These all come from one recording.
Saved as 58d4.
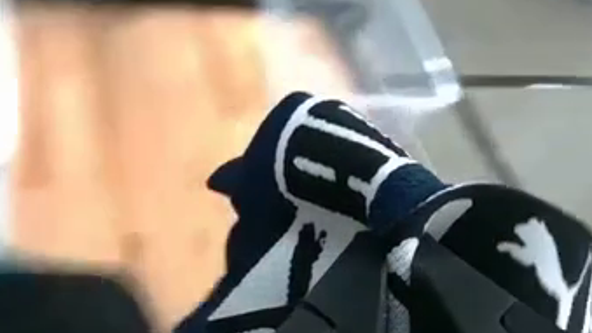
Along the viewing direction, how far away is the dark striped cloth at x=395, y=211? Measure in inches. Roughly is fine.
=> about 4 inches
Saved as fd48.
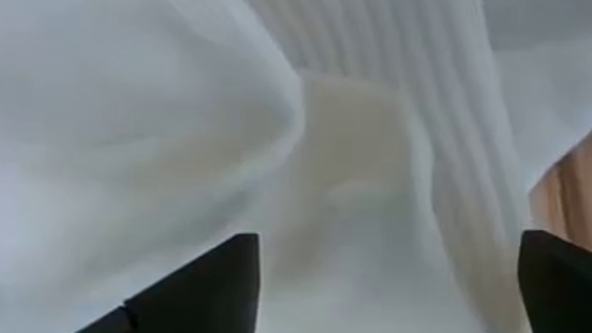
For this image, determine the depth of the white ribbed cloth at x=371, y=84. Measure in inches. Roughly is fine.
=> about 5 inches
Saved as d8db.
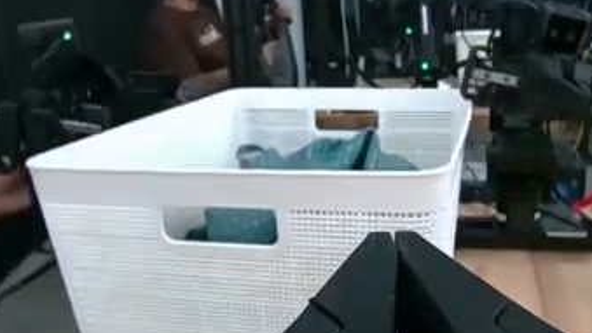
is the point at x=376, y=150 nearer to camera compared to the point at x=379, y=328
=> nope
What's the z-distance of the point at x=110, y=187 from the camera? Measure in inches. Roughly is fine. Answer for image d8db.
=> about 15 inches
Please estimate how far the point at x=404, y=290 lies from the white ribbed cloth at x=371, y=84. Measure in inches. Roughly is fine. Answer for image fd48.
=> about 2 inches
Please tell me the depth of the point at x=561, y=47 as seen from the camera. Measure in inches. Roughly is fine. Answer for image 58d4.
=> about 112 inches
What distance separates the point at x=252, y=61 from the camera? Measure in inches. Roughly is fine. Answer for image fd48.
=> about 5 inches
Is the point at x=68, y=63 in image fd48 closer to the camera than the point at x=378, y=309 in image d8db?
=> nope
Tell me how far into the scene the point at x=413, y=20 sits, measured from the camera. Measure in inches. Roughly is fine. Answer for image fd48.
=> about 5 inches
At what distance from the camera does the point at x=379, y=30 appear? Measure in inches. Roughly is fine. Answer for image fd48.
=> about 5 inches
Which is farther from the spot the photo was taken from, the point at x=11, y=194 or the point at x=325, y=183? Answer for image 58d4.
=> the point at x=11, y=194
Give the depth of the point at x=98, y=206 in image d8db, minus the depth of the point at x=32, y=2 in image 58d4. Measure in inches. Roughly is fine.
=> -14 inches
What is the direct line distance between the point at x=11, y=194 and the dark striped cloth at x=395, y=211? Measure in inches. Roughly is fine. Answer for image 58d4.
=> about 22 inches
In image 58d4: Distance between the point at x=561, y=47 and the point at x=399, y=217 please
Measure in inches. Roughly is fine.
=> about 123 inches
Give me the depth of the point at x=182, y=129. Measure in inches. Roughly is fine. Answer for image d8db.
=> about 24 inches
